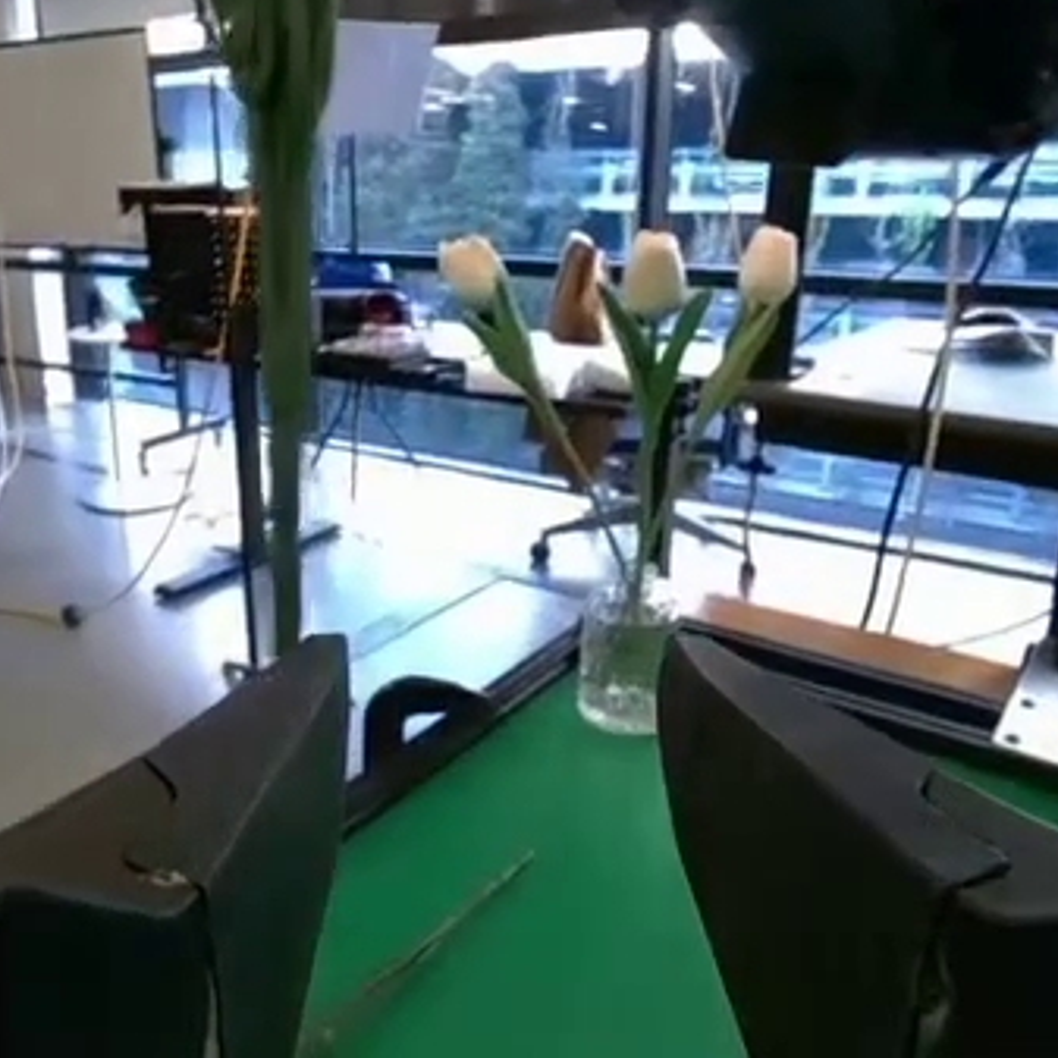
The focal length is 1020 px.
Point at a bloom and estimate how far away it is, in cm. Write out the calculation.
Pixel: (651, 287)
Opposite edges: (654, 230), (654, 318)
Span in pixels = 318 − 230 = 88 px
Physical span ≈ 4.4 cm
Distance from the camera = focal length × physical span / span in pixels = 1020 × 4.4 / 88 = 51.0 cm
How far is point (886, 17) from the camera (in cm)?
25.9
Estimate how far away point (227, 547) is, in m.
3.308
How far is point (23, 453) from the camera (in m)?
4.317
